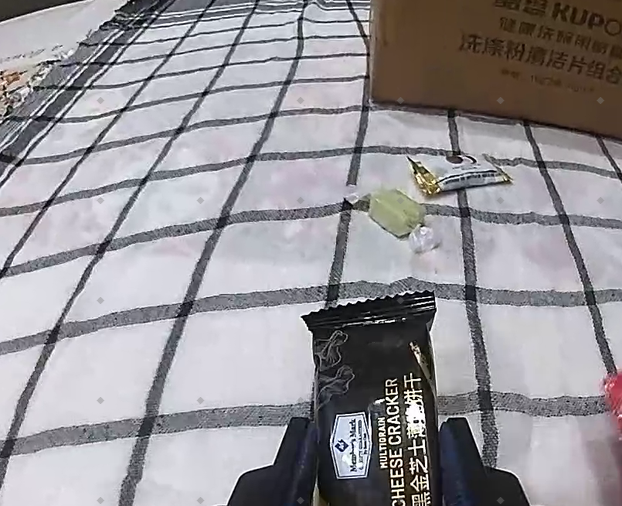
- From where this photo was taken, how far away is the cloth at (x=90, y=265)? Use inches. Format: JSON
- {"result_in": 8.3}
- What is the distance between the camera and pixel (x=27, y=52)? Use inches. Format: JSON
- {"result_in": 19.0}
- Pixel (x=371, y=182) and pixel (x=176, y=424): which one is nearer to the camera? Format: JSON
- {"result": "pixel (x=176, y=424)"}
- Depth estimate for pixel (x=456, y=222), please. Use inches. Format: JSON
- {"result_in": 8.9}
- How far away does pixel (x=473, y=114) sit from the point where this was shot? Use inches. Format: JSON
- {"result_in": 12.1}
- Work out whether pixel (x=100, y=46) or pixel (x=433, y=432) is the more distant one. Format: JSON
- {"result": "pixel (x=100, y=46)"}
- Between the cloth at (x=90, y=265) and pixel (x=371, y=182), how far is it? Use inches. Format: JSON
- {"result_in": 5.8}
